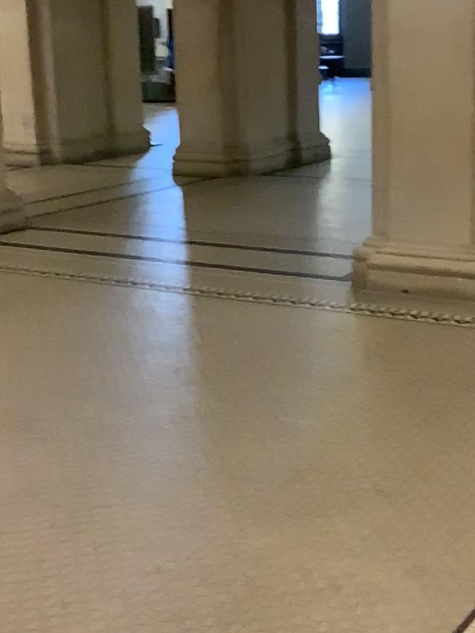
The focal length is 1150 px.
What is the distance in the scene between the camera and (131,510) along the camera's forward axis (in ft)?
12.1

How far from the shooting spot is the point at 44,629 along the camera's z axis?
298cm

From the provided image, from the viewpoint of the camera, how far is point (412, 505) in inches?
144

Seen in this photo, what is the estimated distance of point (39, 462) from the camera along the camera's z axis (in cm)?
412

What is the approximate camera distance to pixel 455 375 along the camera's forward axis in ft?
16.1

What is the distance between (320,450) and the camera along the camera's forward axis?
4.14 meters

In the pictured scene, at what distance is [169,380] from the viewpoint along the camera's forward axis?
4.97 meters

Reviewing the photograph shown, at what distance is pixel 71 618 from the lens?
3.04 metres
